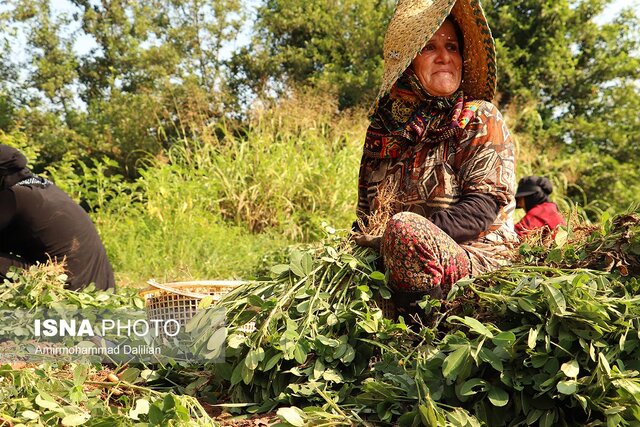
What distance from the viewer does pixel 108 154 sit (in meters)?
12.9

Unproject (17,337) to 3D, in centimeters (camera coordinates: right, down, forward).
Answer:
(-124, 51, 308)

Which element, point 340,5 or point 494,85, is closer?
point 494,85

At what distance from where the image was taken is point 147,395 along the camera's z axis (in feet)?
6.88

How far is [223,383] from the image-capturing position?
7.60 ft

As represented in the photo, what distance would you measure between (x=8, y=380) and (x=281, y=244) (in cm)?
509

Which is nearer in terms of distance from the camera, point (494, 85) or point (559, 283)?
point (559, 283)

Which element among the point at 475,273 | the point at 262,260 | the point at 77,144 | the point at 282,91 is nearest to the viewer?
the point at 475,273

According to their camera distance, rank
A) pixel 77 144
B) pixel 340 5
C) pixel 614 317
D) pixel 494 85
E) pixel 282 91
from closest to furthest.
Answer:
1. pixel 614 317
2. pixel 494 85
3. pixel 282 91
4. pixel 77 144
5. pixel 340 5

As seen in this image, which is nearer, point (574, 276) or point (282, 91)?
point (574, 276)

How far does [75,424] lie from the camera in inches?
70.9

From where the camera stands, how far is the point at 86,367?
7.27 feet

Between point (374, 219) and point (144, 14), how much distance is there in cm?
1445

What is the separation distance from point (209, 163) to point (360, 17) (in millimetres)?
7831

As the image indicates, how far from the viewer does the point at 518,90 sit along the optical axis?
12922mm

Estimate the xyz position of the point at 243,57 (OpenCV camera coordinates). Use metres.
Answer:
(-1.55, -3.15, 15.21)

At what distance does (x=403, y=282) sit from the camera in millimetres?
2336

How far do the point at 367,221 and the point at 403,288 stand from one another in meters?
0.62

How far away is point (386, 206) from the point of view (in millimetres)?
2701

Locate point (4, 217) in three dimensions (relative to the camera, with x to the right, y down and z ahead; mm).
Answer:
(-1641, 21, 3914)

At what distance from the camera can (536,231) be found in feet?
8.41

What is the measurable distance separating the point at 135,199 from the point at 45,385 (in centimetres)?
635

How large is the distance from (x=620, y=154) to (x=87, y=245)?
1130 cm
